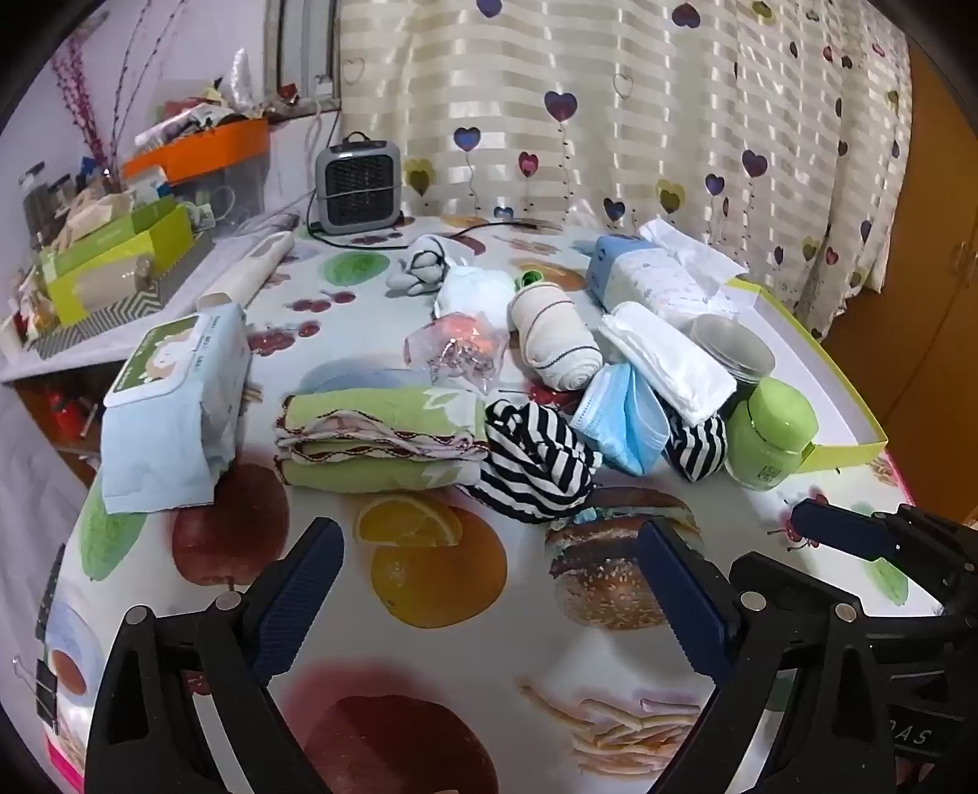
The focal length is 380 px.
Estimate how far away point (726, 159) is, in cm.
51.8
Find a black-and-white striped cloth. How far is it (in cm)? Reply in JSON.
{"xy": [538, 469], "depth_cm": 17.5}
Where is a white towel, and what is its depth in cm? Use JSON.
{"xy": [558, 346], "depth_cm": 23.1}
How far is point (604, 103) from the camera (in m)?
0.480
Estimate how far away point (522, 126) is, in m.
0.520
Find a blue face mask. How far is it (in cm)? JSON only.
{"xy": [619, 411], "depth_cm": 20.4}
